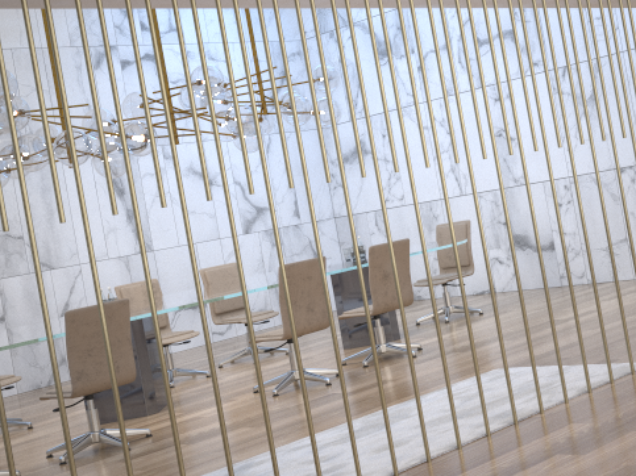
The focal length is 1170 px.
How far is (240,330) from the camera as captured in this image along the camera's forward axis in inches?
587

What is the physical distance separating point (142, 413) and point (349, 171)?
7073 mm

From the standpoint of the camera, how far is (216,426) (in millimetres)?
8243

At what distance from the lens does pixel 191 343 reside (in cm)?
1441

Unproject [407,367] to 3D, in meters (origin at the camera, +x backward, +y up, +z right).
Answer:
(-9.34, -1.03, 0.72)

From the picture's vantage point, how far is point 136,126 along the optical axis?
930 centimetres

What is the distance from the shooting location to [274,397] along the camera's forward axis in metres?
9.08

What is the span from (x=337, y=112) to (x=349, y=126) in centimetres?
520

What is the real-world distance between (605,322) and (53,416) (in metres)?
4.85

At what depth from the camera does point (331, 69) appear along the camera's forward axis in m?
11.0

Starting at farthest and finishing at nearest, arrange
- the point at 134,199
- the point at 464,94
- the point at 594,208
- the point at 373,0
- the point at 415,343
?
the point at 464,94 > the point at 594,208 > the point at 415,343 > the point at 373,0 > the point at 134,199

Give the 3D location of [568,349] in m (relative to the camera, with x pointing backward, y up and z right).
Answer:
(-8.70, -0.84, 1.88)

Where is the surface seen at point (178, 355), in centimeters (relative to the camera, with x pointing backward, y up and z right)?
(-1382, -136, -161)

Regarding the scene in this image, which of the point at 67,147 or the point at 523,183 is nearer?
the point at 67,147

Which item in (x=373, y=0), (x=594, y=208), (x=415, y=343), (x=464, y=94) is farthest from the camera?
(x=464, y=94)

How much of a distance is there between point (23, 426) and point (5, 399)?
2565 millimetres

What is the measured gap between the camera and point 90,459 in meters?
7.89

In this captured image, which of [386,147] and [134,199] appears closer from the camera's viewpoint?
[134,199]

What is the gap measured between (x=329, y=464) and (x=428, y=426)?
0.77 meters

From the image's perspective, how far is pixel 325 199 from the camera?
16.1m

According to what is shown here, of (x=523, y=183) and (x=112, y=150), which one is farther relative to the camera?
(x=523, y=183)

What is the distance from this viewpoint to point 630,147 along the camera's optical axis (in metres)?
12.6

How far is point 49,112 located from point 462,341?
5.83 metres
